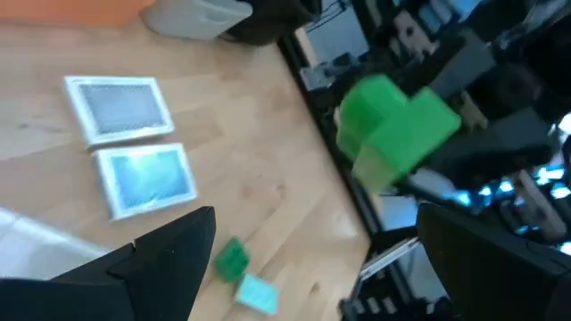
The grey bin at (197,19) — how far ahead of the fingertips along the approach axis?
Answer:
31.3 cm
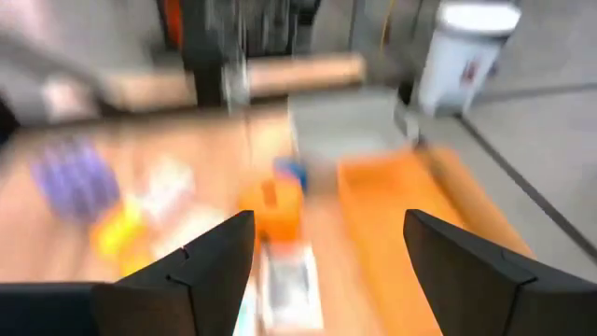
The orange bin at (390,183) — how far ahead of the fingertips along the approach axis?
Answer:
37.2 cm
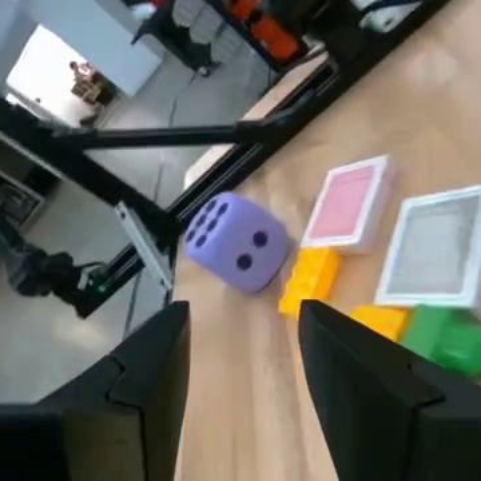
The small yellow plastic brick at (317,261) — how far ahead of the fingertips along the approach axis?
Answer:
24.6 cm
